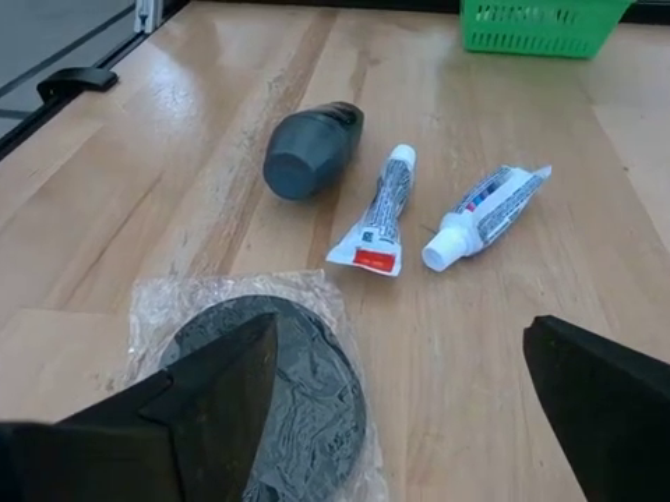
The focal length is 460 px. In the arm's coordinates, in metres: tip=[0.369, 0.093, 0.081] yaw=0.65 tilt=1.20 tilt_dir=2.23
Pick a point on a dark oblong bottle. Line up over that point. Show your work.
Dark oblong bottle: at (313, 149)
Where the gripper would land: (385, 474)
Gap right in the image ≈ -0.034 m
Gap up in the image ≈ 0.152 m
Image right, in the arm's axes = (cos(yaw), sin(yaw)) = (cos(0.65), sin(0.65)) = (0.796, 0.605)
Image up, in the arm's axes = (-sin(yaw), cos(yaw)) = (-0.605, 0.796)
Move = gap right × image right + gap up × image up = -0.034 × (0.796, 0.605) + 0.152 × (-0.605, 0.796) = (-0.119, 0.100) m
Goal = tip + move = (0.369, 0.093) + (-0.119, 0.100) = (0.250, 0.193) m
Length of the move = √((-0.119)² + 0.100²) = 0.155 m
Lined up already (within 0.02 m)? 0.155 ≥ 0.02, so no
